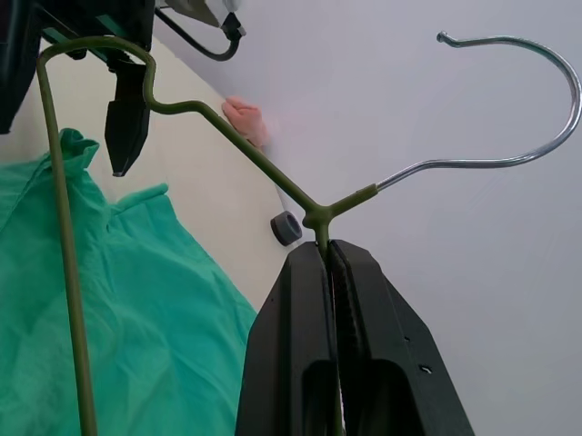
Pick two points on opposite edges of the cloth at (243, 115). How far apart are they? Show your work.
Real span: about 15.7 cm
Edge pixels: (227, 98), (268, 140)
Span in the image = sqrt((268 - 227)^2 + (140 - 98)^2) = 59 px
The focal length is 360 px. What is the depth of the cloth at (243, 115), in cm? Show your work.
Depth = focal length * real span / span in the image = 360 * 15.7 / 59 = 95.8 cm
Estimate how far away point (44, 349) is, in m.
0.203
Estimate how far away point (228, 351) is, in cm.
36.0
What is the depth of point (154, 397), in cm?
26.3
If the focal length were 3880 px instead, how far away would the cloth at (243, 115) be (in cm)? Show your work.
Depth = focal length * real span / span in the image = 3880 * 15.7 / 59 = 1032.5 cm
